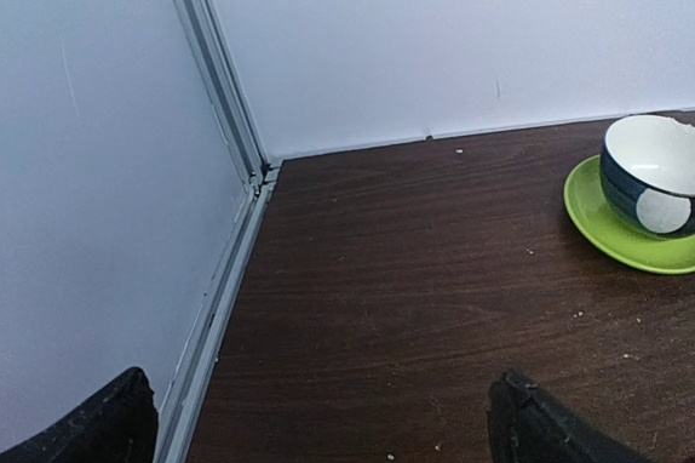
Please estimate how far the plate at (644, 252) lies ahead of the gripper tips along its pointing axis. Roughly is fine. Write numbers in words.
Thirteen centimetres.
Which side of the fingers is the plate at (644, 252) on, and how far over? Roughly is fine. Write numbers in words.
Twenty-four centimetres to the right.
